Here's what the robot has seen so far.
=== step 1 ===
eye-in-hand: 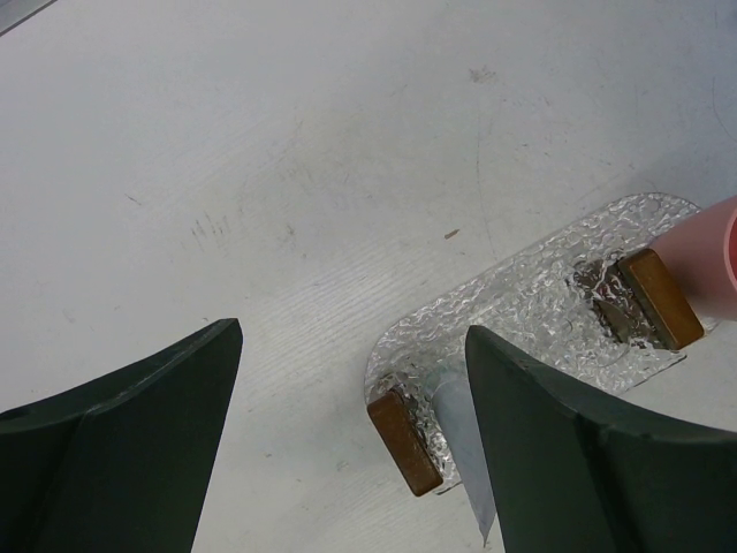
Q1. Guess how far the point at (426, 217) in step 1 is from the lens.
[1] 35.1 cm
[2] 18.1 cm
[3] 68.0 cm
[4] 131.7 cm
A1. 1

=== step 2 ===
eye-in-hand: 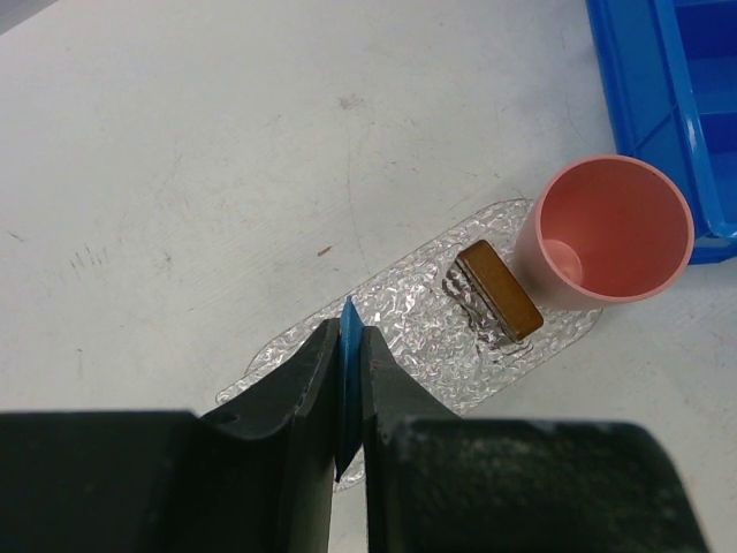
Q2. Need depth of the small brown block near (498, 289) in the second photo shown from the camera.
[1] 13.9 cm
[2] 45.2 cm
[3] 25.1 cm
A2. 3

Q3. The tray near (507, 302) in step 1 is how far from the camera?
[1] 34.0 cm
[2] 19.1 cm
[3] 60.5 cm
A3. 1

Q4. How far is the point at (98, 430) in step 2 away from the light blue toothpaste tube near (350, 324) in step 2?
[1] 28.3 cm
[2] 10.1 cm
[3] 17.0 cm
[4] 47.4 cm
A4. 2

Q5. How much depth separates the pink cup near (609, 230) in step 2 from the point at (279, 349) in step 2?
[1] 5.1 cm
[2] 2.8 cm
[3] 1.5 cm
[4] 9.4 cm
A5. 1

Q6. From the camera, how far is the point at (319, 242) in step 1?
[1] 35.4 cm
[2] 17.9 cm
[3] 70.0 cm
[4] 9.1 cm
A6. 1

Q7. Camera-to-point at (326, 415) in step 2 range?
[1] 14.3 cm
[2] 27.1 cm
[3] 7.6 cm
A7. 3

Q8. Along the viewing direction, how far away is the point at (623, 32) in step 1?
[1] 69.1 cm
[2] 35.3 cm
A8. 2

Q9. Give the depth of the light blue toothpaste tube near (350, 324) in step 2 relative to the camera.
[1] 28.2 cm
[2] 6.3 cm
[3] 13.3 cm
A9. 3

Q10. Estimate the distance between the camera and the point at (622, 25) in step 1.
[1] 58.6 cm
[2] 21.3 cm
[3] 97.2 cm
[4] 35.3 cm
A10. 4

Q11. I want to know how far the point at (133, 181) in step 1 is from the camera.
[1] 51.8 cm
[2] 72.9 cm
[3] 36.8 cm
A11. 3

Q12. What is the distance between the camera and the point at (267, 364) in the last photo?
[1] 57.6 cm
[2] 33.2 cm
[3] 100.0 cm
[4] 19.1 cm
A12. 2

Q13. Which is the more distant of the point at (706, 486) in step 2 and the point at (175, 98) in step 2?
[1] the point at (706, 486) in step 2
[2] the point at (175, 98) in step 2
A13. 2

